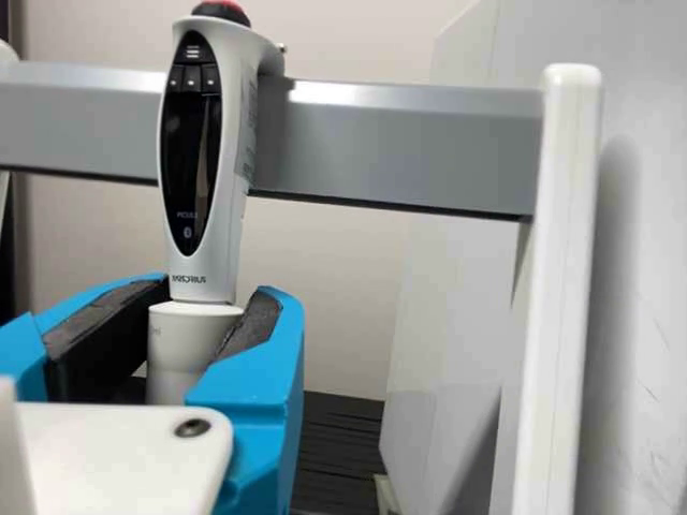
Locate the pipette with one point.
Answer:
(205, 161)

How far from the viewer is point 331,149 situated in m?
0.195

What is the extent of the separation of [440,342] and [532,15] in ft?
0.793

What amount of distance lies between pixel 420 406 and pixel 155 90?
332 mm

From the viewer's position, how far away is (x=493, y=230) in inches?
11.96

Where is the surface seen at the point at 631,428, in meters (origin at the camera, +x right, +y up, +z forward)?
(0.113, -0.067, 0.185)

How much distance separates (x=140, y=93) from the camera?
0.207 meters

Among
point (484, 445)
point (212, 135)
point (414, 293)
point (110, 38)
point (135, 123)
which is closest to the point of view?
point (212, 135)

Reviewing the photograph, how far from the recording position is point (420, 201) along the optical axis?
0.191 m

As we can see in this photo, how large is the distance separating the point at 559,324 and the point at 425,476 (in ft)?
0.855

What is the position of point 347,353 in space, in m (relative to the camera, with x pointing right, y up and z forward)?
(0.007, -0.163, 0.795)

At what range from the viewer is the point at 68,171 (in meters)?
0.214

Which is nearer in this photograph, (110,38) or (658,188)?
(658,188)

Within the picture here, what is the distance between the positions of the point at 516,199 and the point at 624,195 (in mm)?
53

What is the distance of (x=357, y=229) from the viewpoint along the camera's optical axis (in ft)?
2.533

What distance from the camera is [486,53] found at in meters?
0.353

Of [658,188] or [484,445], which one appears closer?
[658,188]

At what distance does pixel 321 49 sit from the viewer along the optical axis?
743mm
